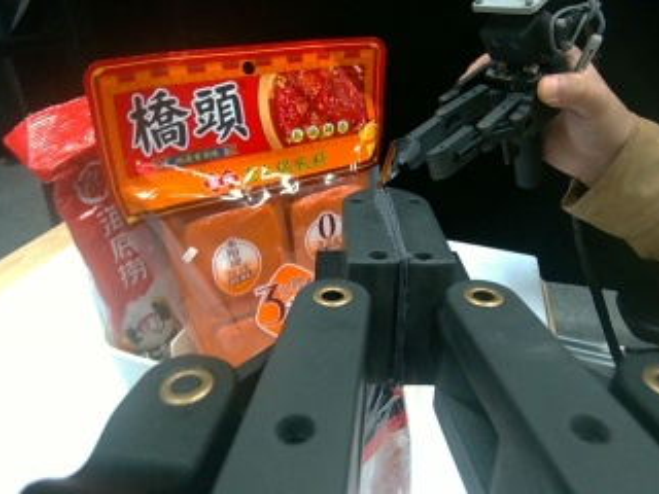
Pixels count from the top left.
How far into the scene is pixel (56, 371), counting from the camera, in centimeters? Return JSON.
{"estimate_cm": 35.7}
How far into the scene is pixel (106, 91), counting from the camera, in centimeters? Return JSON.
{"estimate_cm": 22.8}
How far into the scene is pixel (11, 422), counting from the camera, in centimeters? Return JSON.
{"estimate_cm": 31.7}
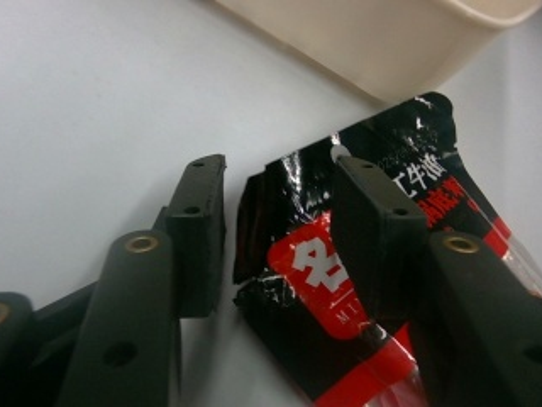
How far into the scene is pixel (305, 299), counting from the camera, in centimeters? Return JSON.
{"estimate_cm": 9.7}
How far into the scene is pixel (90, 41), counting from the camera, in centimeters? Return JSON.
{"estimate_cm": 12.8}
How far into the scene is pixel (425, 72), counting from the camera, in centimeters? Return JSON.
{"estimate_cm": 13.7}
